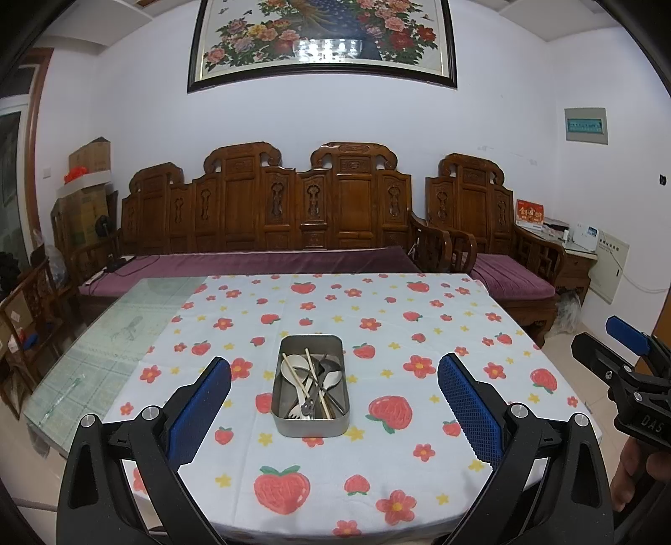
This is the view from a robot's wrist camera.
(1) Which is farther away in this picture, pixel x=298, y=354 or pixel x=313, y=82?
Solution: Comparing how far pixel x=298, y=354 and pixel x=313, y=82 are from the camera, the farther is pixel x=313, y=82.
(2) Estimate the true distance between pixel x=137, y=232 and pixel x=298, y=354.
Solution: Taking depth into account, pixel x=137, y=232 and pixel x=298, y=354 are 1.75 metres apart.
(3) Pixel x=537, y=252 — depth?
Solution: The estimated depth of pixel x=537, y=252 from the camera is 1.22 metres.
